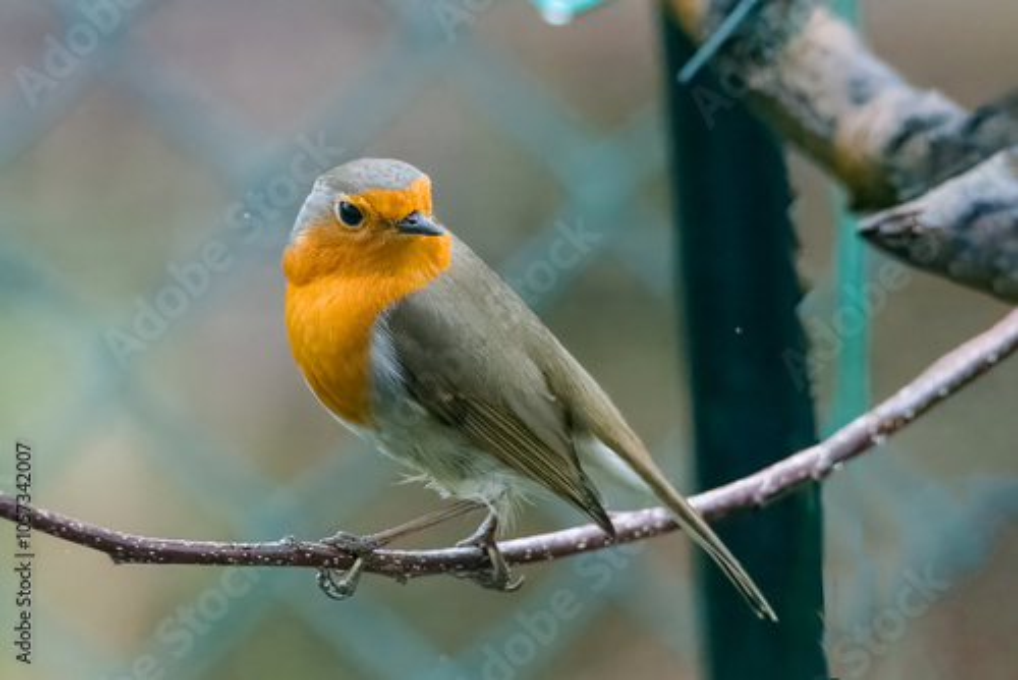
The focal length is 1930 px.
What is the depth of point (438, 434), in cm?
41.7
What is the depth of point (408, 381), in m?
0.412
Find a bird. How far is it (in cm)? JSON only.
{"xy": [450, 367], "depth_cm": 41.7}
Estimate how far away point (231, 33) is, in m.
0.427
